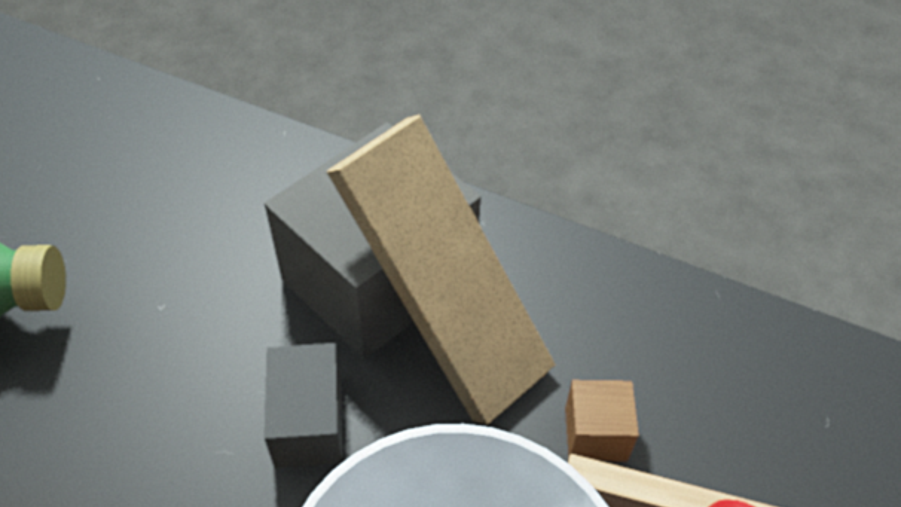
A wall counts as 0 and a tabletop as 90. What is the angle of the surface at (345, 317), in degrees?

About 0 deg

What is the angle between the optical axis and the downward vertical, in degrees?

About 37 deg

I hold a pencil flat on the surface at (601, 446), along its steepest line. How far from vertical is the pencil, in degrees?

About 0 deg

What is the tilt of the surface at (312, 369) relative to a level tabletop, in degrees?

About 0 deg

